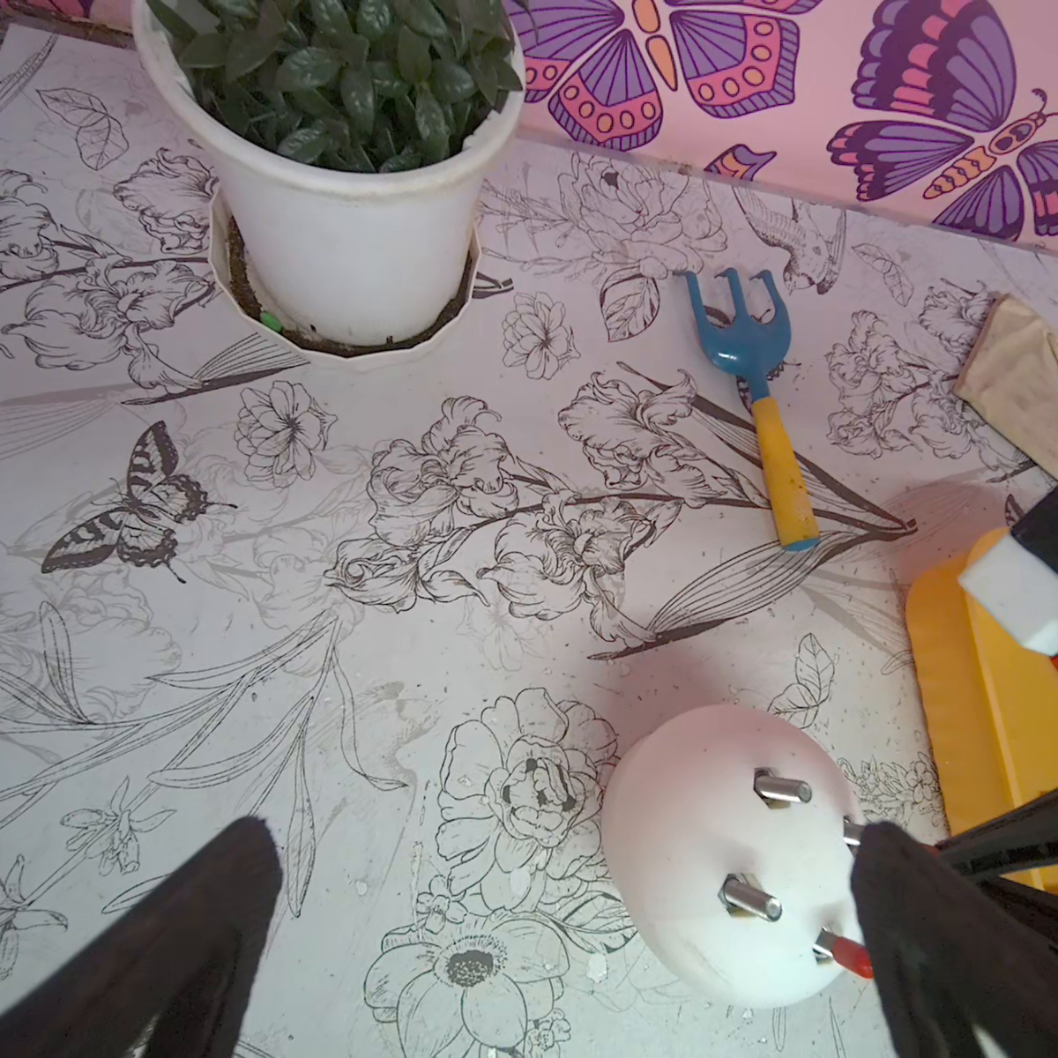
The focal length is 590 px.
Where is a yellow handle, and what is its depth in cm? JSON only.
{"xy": [793, 509], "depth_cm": 39.6}
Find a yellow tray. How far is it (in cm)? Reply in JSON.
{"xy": [1034, 707], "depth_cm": 41.8}
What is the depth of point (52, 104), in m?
0.38
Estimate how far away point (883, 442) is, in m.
0.46
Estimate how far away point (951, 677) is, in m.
0.37
